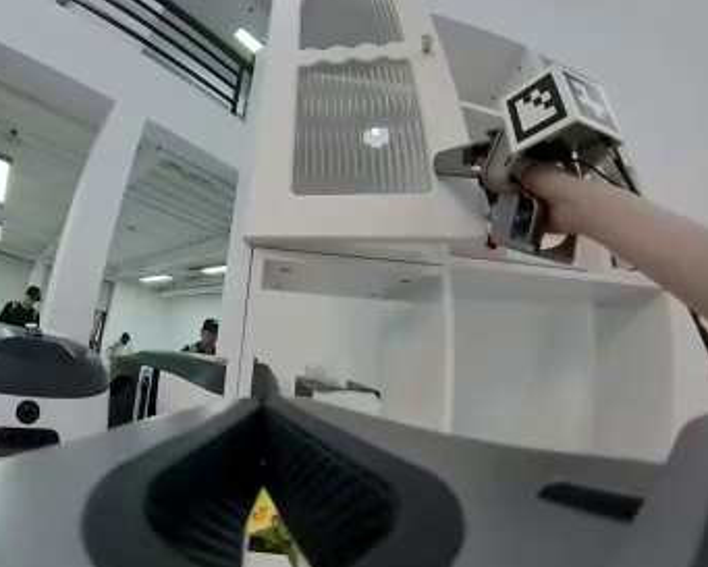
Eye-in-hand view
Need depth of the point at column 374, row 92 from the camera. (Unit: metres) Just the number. 0.431
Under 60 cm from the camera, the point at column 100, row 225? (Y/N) N.
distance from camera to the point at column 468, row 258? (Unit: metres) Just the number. 0.484
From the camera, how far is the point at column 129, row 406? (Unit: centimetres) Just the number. 93.4
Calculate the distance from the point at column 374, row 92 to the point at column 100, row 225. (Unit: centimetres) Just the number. 145.3
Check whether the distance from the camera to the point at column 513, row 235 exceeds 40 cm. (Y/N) N.
